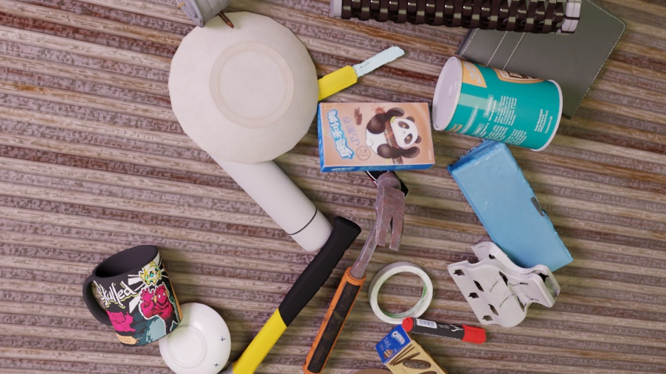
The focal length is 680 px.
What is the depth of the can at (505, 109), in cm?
90.8
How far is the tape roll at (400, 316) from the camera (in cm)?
99.2
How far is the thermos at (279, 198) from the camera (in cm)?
88.2
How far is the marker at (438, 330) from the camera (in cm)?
101.3
